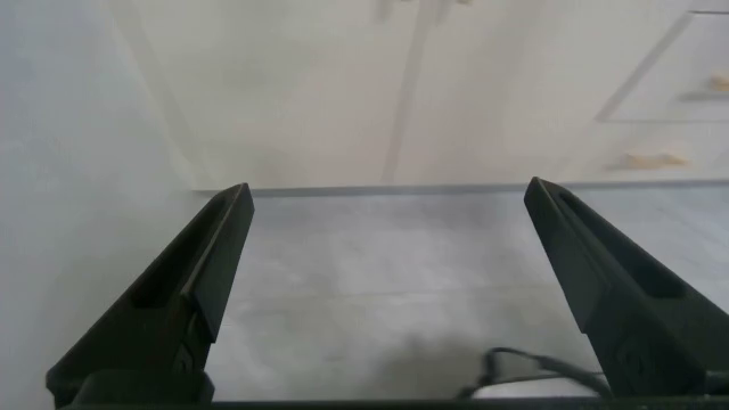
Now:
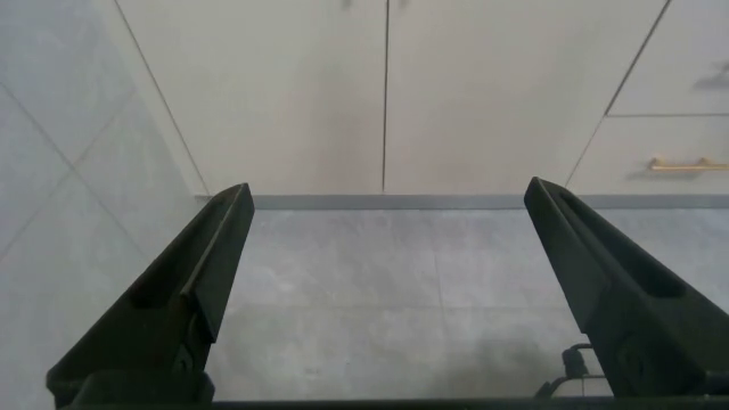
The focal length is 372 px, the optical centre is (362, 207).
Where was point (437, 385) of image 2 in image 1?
[440, 363]
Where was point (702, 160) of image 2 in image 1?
[666, 156]
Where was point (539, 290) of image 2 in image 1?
[521, 271]
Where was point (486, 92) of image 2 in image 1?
[499, 99]
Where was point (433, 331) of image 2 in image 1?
[433, 314]
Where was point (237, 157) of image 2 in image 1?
[241, 153]
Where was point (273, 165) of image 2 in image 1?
[278, 160]
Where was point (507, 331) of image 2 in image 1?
[496, 311]
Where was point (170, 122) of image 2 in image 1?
[170, 121]
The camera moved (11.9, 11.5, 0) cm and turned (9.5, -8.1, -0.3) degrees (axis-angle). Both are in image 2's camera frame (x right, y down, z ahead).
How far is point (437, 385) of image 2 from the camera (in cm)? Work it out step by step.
Same point in image 1: (440, 363)
Lens distortion: small
Without the rotation = (440, 363) rotated by (-9.5, 8.1, 0.3) degrees = (506, 452)
Disparity in x = 506 − 437 = 69 px
Pixels from centre = 506 − 362 = 144 px
Depth = (focal length × move right − pixels from centre × move ahead) / disparity = (372 × 11.9 − 144 × 0) / 69 = (4426.8 − 0) / 69 = 4426.8 / 69 = 64.2 cm
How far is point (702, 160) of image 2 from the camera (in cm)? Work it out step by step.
Same point in image 1: (666, 156)
Lens distortion: small
Without the rotation = (666, 156) rotated by (-9.5, 8.1, 0.3) degrees = (762, 217)
Disparity in x = 762 − 702 = 60 px
Pixels from centre = 762 − 362 = 400 px
Depth = (focal length × move right − pixels from centre × move ahead) / disparity = (372 × 11.9 − 400 × 0) / 60 = (4426.8 − 0) / 60 = 4426.8 / 60 = 73.8 cm
